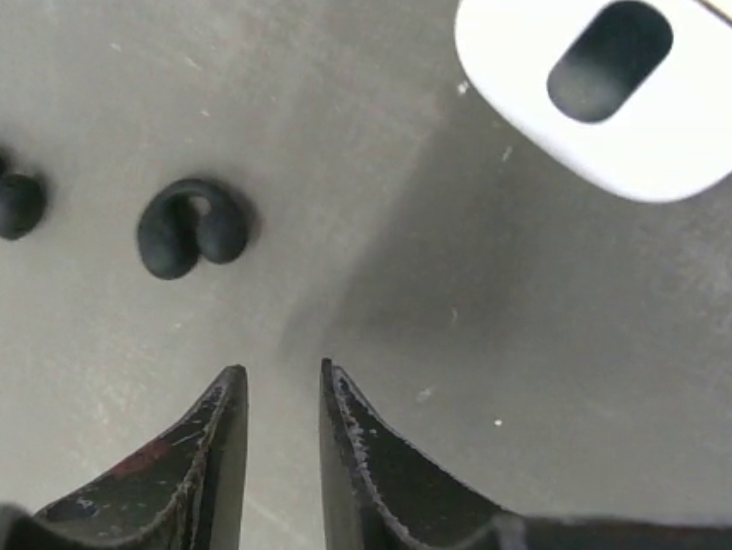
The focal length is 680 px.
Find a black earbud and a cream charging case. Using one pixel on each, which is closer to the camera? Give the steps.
Black earbud: at (176, 236), depth ~ 16.1 cm
Cream charging case: at (653, 18), depth ~ 9.8 cm
Comparison: 9.8 < 16.1
Answer: cream charging case
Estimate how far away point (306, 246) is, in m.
0.16
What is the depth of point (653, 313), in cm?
13.2
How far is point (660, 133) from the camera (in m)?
0.10
